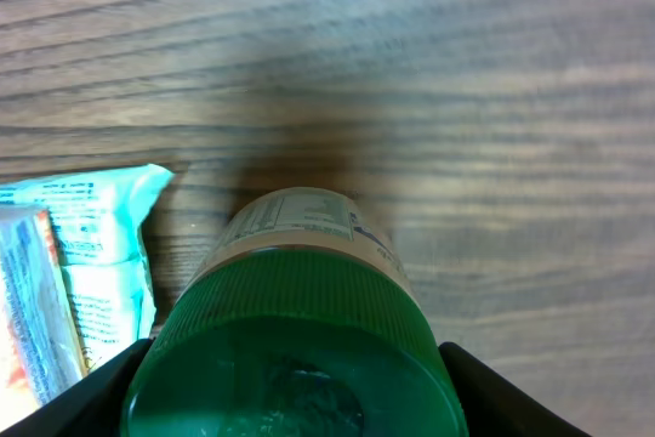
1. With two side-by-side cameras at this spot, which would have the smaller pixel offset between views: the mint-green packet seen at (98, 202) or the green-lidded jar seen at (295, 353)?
The mint-green packet.
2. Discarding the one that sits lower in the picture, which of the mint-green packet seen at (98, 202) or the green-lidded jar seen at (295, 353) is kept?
The mint-green packet.
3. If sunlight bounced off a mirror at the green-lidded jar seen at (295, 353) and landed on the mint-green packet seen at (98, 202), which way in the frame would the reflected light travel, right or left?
Left.
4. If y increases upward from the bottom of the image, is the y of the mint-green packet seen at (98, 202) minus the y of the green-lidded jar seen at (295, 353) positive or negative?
Positive.
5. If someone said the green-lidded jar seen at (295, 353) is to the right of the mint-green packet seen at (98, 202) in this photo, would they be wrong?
No.
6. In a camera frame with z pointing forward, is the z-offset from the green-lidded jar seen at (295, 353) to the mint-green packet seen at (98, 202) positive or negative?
Positive.
